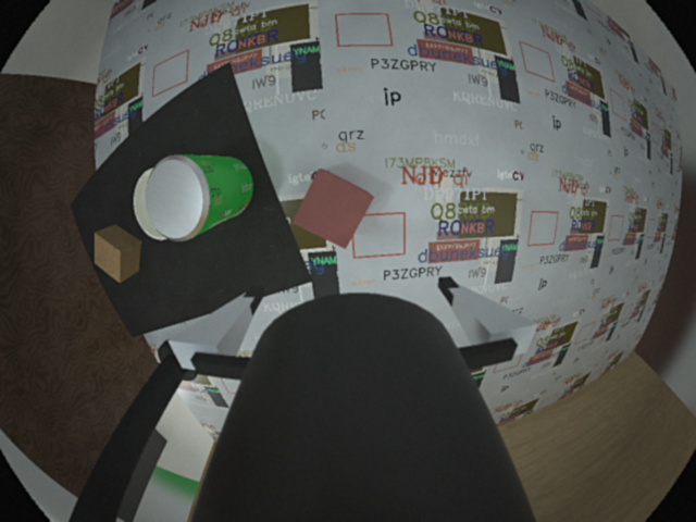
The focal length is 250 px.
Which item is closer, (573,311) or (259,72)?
(259,72)

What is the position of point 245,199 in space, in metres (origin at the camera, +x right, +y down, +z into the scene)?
(-0.112, -0.067, 0.247)

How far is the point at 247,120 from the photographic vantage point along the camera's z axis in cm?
23.6

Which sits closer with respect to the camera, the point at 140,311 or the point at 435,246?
the point at 435,246

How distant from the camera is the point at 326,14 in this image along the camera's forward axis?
0.188m

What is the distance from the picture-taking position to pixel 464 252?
30.0 cm

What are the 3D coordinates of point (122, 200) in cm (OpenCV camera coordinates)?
(-34.9, -9.3, 25.8)

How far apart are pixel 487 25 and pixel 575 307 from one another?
528 millimetres

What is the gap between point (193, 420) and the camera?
164.1 cm

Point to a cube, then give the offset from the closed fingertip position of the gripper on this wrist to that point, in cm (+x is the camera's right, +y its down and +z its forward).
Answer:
(333, 208), offset (-1.5, -6.3, 8.2)

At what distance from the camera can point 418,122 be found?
242mm

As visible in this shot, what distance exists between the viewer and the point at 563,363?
1.347 ft

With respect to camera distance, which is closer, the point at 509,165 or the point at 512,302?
the point at 509,165

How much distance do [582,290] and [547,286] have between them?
0.131 meters

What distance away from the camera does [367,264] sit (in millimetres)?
303

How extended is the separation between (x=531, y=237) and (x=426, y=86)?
0.839ft

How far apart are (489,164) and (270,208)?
0.278 m

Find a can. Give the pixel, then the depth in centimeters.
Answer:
(196,194), 16.1 centimeters

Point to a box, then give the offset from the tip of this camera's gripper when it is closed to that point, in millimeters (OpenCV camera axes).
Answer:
[116,252], offset (-326, -26, 97)

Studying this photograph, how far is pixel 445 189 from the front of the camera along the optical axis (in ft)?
0.889
